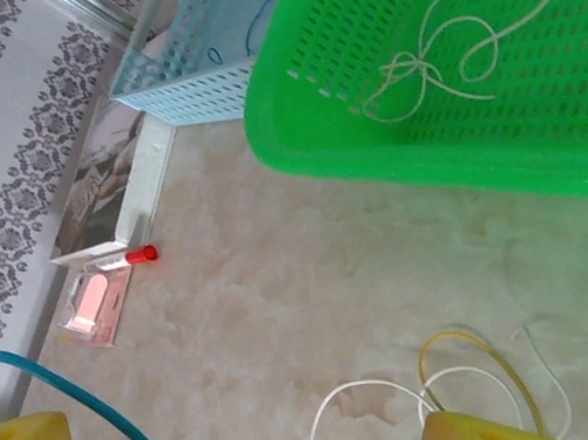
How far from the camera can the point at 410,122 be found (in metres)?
0.350

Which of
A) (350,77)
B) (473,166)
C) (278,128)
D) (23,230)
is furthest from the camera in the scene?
(23,230)

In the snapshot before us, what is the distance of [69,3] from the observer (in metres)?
0.762

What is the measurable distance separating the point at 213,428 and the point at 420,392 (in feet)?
0.555

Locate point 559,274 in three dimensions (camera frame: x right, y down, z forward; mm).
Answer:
(122, 25, 258)

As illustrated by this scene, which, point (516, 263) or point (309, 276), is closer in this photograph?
point (516, 263)

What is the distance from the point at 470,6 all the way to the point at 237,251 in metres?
0.241

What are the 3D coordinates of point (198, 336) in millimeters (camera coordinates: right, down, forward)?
(-79, 96, 435)

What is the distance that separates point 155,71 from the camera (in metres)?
0.585

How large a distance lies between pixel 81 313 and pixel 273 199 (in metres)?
0.273

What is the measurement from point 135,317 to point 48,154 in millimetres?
357

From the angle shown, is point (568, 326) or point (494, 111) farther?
point (494, 111)

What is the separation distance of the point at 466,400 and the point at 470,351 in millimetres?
24

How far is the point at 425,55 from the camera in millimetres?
361

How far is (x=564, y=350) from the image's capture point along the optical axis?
0.244 metres

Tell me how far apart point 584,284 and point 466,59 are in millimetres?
154

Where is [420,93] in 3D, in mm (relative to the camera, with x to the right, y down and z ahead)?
(79, -79, 350)

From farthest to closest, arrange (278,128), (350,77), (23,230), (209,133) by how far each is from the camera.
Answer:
(23,230) → (209,133) → (350,77) → (278,128)

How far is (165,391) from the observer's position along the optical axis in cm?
43.9

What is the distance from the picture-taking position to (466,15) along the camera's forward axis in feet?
1.142

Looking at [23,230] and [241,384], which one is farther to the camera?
[23,230]

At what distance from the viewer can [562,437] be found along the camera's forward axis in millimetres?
231

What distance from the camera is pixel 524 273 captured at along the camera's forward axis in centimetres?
27.0
